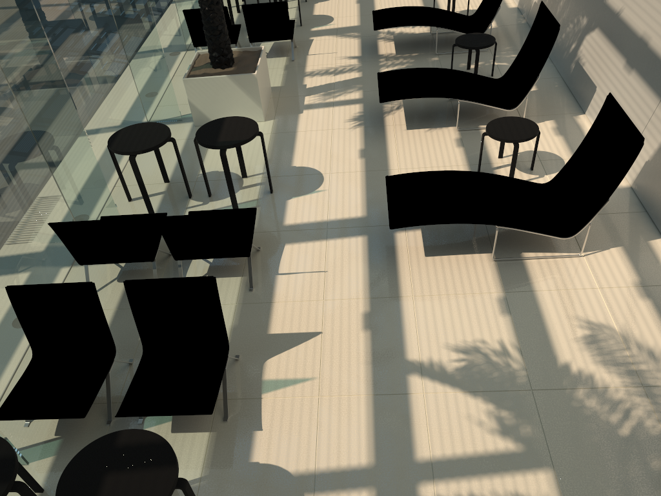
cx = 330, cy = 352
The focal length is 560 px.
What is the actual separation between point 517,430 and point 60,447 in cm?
343

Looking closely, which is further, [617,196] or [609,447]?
[617,196]

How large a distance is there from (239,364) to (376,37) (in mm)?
7589

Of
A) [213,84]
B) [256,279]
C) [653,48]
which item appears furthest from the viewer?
[213,84]

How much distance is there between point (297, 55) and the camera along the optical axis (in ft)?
31.0

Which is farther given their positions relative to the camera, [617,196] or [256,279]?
[617,196]

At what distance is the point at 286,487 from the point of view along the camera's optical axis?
12.8 feet

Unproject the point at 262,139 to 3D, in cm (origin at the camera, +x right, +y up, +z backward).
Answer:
(-73, 230, -606)

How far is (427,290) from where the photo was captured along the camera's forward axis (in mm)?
5182

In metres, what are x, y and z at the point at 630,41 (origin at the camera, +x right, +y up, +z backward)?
(3.40, 3.53, -6.38)

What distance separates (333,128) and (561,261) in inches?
148

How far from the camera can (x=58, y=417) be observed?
4050 millimetres

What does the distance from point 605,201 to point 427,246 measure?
1.62 m

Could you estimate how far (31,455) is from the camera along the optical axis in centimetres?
428

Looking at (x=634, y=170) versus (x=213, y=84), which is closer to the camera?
(x=634, y=170)

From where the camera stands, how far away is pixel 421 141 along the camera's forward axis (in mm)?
7108

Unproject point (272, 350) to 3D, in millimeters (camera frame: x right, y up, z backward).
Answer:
(-501, 21, -4829)

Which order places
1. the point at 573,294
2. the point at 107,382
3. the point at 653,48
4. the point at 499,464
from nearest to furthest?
the point at 499,464, the point at 107,382, the point at 573,294, the point at 653,48

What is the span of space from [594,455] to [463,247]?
8.17 feet

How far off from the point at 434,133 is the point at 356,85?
1.94 metres

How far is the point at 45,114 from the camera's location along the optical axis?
16.9 ft

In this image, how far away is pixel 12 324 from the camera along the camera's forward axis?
16.0ft

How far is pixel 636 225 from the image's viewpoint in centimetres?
559
